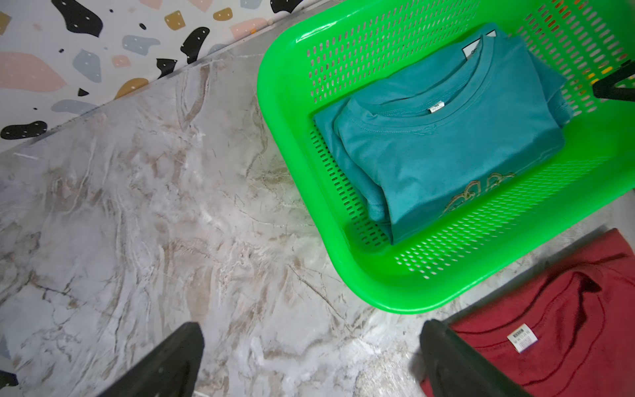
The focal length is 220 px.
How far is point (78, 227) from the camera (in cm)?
27.0
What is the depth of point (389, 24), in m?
0.24
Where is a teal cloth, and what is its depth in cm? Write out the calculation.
Location: (413, 157)
Edges: (350, 181), (551, 69)
Size in pixels = sqrt((551 - 350)**2 + (181 - 69)**2) = 230 px
Physical size ~ 28.2 cm
Depth = focal length * physical size / size in pixels = 220 * 28.2 / 230 = 27.0 cm
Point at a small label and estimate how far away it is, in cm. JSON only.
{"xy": [521, 338], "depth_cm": 24.9}
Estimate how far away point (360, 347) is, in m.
0.26
